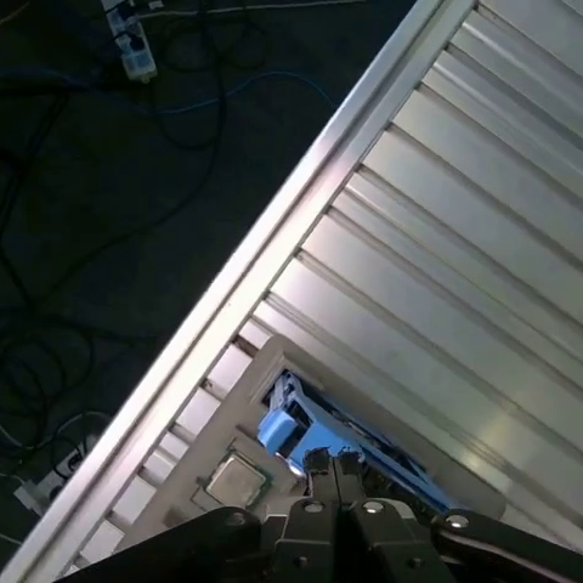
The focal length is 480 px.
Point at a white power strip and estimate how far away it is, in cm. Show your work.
Location: (128, 30)
Edge pixels: (117, 43), (145, 33)
Apparent size = √((145 − 117)² + (43 − 33)²) = 30 px
Actual size ≈ 7.2 cm
Depth = focal length × actual size ÷ apparent size = 480 × 7.2 ÷ 30 = 115.2 cm
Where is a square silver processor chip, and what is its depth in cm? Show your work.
Location: (236, 485)
Edge pixels: (216, 469), (256, 499)
Apparent size = √((256 − 216)² + (499 − 469)²) = 50 px
Actual size ≈ 3.5 cm
Depth = focal length × actual size ÷ apparent size = 480 × 3.5 ÷ 50 = 33.6 cm
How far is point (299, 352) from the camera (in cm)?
35.3
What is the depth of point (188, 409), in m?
0.352
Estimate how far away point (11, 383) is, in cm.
113.5
